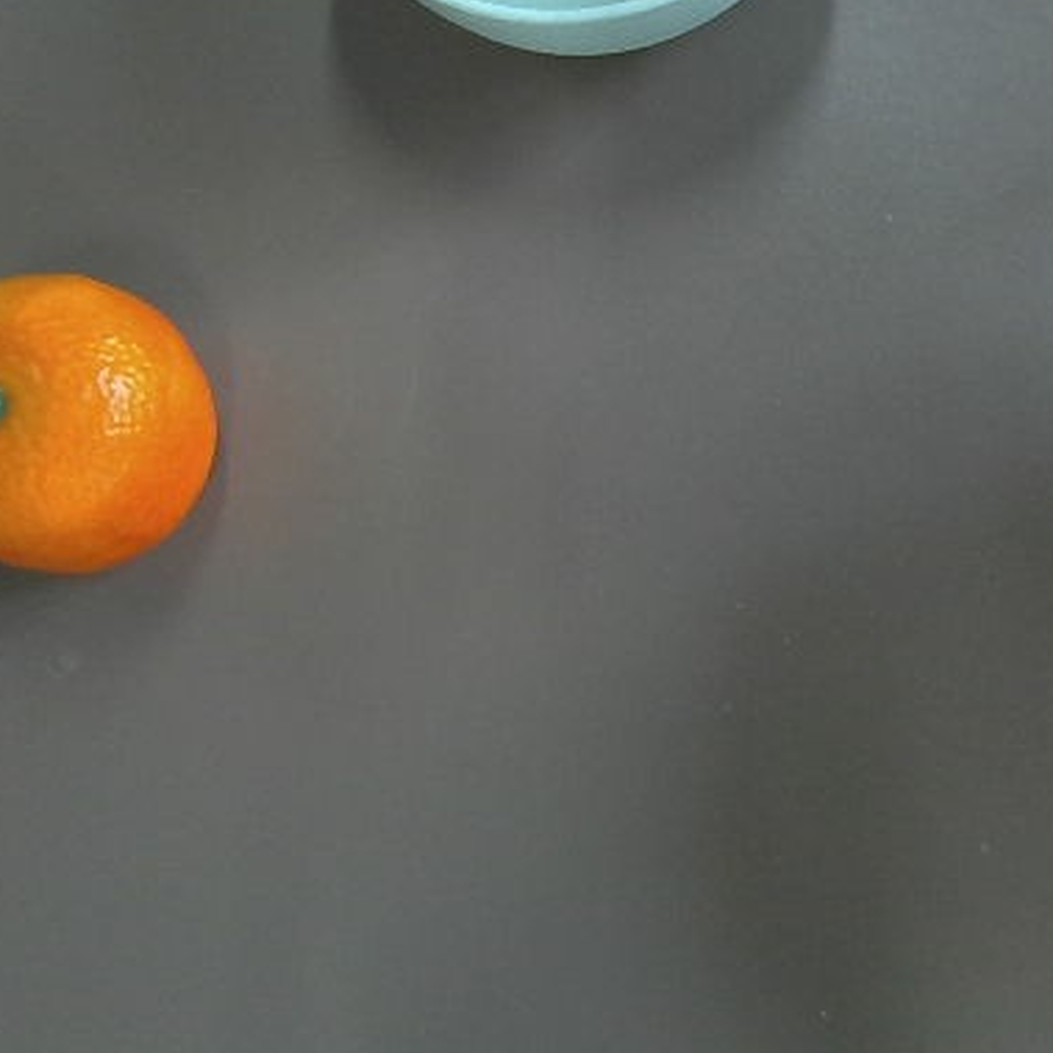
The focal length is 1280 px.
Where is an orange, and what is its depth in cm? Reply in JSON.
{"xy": [45, 426], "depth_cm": 28.4}
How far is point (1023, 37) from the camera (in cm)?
33.5
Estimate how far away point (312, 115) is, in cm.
34.8
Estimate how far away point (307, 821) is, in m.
0.319
